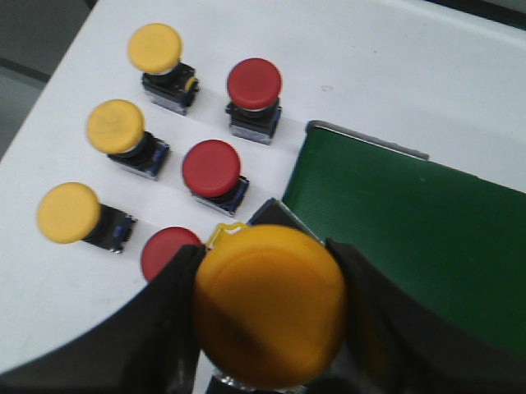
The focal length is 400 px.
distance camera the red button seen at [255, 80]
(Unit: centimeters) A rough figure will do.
27
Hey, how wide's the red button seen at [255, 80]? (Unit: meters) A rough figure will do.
0.04
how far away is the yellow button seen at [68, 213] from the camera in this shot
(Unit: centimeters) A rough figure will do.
26
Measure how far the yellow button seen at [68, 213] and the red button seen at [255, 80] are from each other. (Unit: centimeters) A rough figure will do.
15
